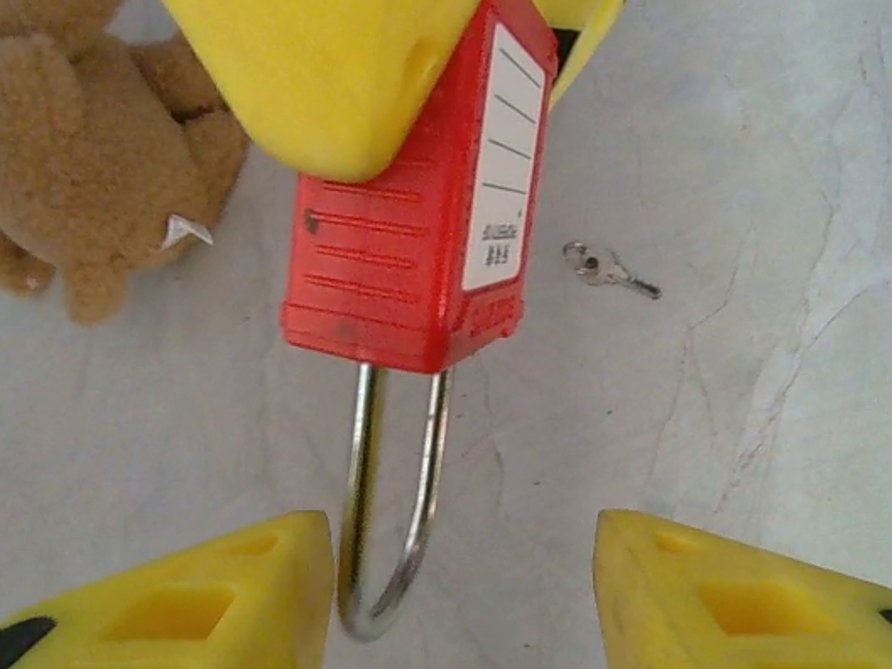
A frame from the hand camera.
Operator: If you reflected this image in a mirror held along its bottom edge, would the reflection show the little key at pixel [610, 269] to the right or left of the red padlock at pixel [407, 244]?
Robot: Right
Operator: The gripper is over the red padlock at pixel [407, 244] and must go to the little key at pixel [610, 269]. Which way across the image should it move, left or right?
Robot: Right
Operator: If this photo were converted to a disparity image with closer points shown lighter, which would be darker, the little key at pixel [610, 269] or the red padlock at pixel [407, 244]?
Robot: The little key
